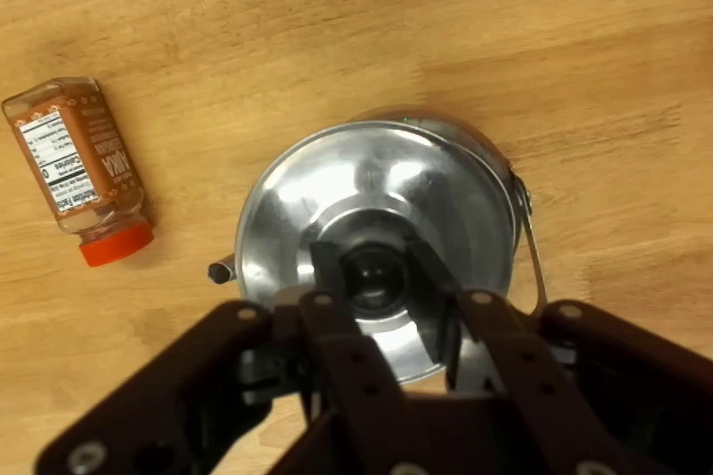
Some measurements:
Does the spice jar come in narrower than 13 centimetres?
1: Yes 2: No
1: Yes

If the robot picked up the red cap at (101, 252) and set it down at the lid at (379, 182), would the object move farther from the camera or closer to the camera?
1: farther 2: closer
2: closer

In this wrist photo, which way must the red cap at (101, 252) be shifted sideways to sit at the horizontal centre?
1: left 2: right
2: right

